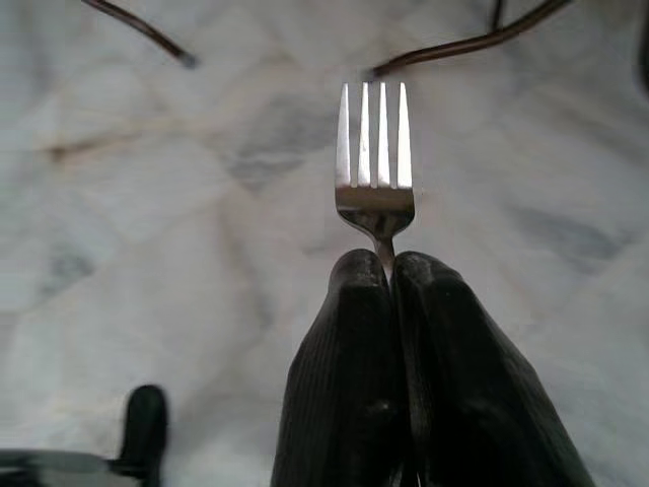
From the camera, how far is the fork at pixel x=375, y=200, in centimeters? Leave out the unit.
11.5
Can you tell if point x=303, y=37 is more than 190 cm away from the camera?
no
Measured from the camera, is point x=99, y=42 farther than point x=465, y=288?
yes
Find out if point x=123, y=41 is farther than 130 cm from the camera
no
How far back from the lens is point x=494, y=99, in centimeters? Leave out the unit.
82.2
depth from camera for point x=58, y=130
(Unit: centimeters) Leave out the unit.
83.0
